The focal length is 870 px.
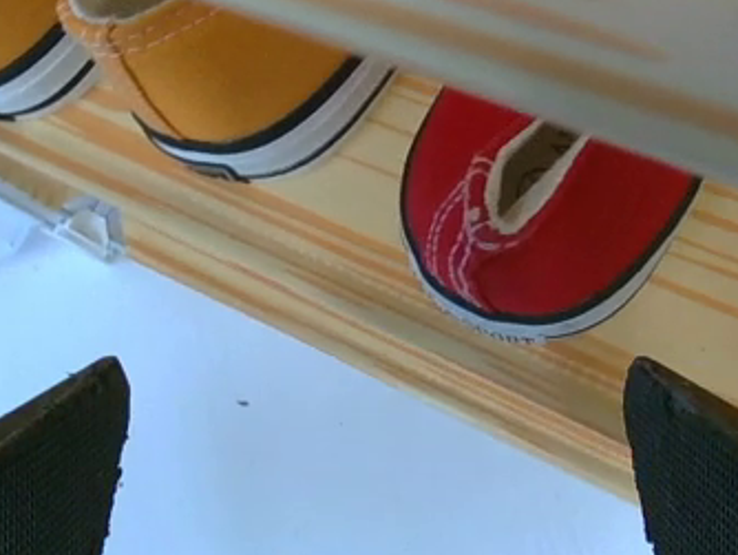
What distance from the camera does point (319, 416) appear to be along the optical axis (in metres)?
0.375

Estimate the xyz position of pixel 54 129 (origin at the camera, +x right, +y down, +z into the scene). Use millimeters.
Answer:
(-91, -43, 249)

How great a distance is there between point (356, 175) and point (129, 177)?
6.9cm

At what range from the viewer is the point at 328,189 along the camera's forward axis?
22.2 cm

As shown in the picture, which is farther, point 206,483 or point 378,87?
point 206,483

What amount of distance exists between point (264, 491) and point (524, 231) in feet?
0.797

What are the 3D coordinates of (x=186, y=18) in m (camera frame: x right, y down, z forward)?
(-0.037, -0.052, 0.173)

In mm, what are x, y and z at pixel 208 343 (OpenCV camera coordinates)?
(-73, 30, 396)

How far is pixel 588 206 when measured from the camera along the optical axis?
0.533 feet

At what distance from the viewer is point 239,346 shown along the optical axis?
0.392 m

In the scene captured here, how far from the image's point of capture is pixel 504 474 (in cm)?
35.1

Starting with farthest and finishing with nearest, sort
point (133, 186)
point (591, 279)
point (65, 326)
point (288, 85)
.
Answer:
point (65, 326), point (133, 186), point (288, 85), point (591, 279)

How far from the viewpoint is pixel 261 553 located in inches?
14.36

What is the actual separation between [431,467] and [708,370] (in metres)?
0.179

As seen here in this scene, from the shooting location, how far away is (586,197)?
0.162m

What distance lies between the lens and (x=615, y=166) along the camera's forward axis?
6.35 inches

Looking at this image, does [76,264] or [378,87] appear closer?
[378,87]

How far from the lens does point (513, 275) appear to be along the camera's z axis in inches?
6.44

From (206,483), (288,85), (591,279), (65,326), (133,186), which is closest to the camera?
(591,279)

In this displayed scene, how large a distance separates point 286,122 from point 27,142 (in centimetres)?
10.3

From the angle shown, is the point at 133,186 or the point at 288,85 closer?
the point at 288,85

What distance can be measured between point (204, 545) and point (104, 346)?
0.104 meters

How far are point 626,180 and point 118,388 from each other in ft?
0.325
